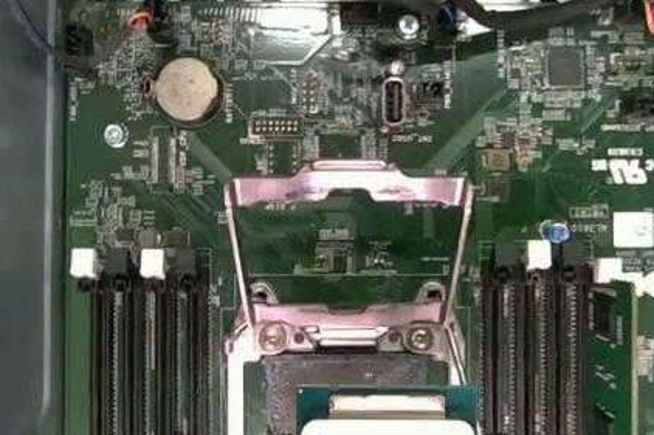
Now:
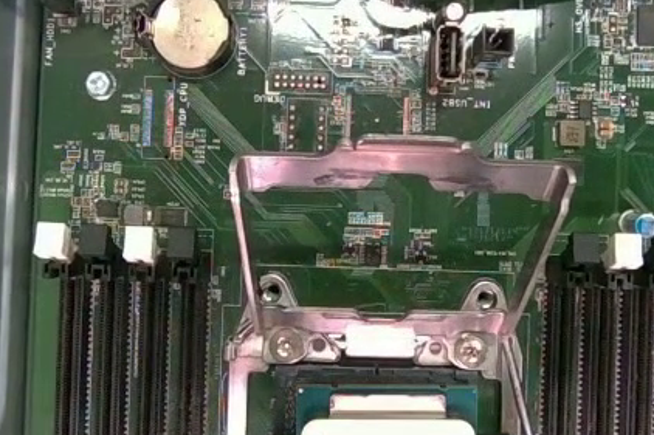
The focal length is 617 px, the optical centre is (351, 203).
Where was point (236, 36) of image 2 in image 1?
[223, 91]
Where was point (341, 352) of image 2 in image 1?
[317, 342]
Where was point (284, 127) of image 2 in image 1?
[265, 164]
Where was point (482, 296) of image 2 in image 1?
[430, 294]
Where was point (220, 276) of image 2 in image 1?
[218, 285]
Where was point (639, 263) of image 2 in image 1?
[549, 264]
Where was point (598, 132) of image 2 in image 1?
[520, 158]
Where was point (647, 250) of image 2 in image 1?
[555, 252]
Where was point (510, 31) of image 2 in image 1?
[442, 82]
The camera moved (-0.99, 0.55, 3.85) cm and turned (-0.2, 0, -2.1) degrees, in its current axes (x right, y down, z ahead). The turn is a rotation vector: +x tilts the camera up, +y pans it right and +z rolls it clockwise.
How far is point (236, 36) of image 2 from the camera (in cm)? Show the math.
Match in image 1: (223, 91)
Lens distortion: small
With the camera's turn undone = (223, 91) rotated by (0.2, 0, 2.1) degrees = (227, 84)
Parallax in y = 84 - 36 = 48 px
Pixels from centre = 84 - 203 = -119 px
Depth = (focal length × move down - pixels from centre × move ahead) / parallax = (617 × 0.55 - (-119) × 3.85) / 48 = (339.35 - (-458.15)) / 48 = 797.5 / 48 = 16.6 cm
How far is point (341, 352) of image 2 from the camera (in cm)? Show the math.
Match in image 1: (317, 342)
Lens distortion: small
With the camera's turn undone = (317, 342) rotated by (0.2, 0, 2.1) degrees = (312, 338)
Parallax in x = 312 - 341 = -29 px
Pixels from centre = 312 - 351 = -39 px
Depth = (focal length × move right - pixels from centre × move ahead) / parallax = (617 × (-0.99) - (-39) × 3.85) / (-29) = (-610.83 - (-150.15)) / (-29) = -460.68 / (-29) = 15.9 cm
